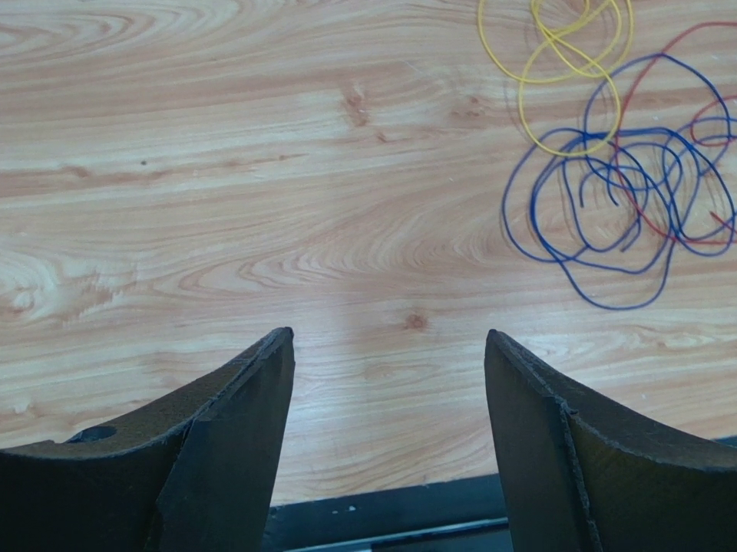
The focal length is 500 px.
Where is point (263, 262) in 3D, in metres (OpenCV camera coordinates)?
(-0.077, -0.010, 0.371)

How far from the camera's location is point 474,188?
37.7cm

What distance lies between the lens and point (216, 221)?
375 mm

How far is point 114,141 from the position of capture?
15.01 inches

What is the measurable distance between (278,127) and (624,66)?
276 mm

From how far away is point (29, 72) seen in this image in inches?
15.24

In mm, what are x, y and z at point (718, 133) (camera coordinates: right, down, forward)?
(280, -114, 382)

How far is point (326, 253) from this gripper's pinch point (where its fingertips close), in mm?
229

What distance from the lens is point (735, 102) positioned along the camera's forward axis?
0.385 meters

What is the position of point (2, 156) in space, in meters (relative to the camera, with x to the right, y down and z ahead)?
(-0.271, -0.089, 0.380)

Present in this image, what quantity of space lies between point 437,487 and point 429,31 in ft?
1.142

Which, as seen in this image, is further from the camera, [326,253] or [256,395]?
[326,253]

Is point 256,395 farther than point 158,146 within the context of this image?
No

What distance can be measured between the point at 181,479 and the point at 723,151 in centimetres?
44.7

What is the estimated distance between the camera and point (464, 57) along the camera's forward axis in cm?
38.9

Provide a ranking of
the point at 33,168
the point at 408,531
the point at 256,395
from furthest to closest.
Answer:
the point at 33,168
the point at 408,531
the point at 256,395

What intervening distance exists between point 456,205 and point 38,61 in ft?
1.103

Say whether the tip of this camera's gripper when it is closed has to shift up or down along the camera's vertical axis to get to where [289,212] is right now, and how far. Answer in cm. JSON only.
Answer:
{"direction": "up", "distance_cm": 6.7}

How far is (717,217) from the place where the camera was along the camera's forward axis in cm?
37.2

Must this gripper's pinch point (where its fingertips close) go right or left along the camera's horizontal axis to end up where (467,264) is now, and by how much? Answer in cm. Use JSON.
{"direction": "right", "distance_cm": 6.8}

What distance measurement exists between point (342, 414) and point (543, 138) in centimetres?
26.0

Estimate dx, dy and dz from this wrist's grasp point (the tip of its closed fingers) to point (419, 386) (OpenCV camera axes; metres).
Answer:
(0.031, 0.060, 0.212)

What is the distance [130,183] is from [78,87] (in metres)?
0.086

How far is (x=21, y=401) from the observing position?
1.181 feet

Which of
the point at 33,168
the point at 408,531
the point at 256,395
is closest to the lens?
the point at 256,395

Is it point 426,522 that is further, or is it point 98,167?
point 98,167

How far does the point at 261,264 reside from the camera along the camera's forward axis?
0.371 m
